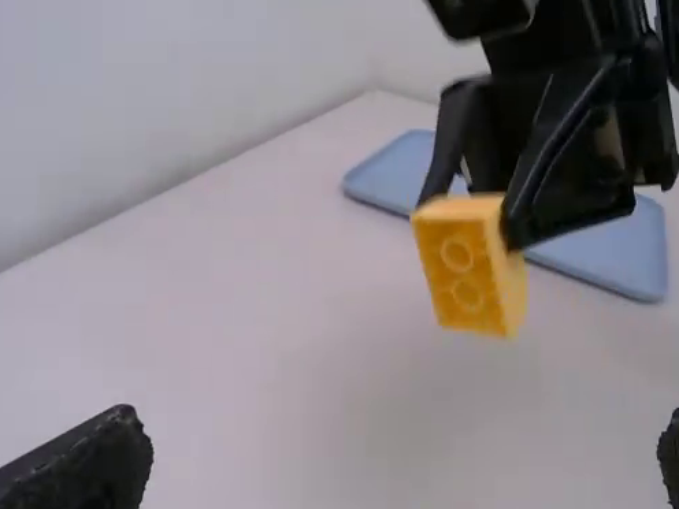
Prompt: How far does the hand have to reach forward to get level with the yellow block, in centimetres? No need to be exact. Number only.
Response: 9

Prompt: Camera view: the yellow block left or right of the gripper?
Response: right

